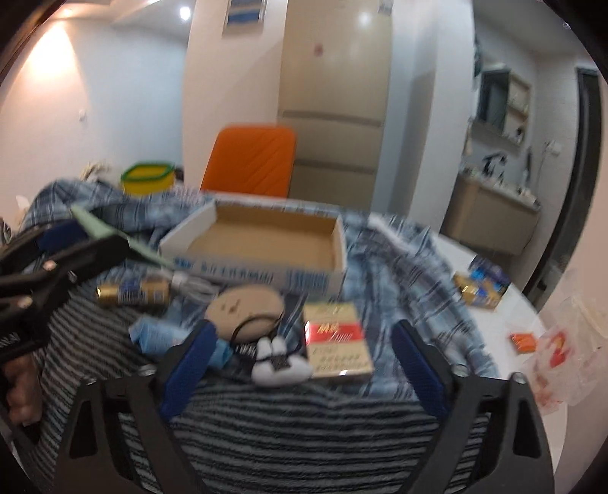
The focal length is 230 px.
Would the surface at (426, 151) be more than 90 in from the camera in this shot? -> No
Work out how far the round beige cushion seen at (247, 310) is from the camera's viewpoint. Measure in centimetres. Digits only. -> 21.7
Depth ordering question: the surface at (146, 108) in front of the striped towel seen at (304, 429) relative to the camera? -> No
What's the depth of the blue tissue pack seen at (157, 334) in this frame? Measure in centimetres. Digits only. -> 13.6
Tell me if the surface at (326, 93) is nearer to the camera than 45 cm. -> No
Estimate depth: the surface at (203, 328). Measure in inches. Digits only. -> 3.5
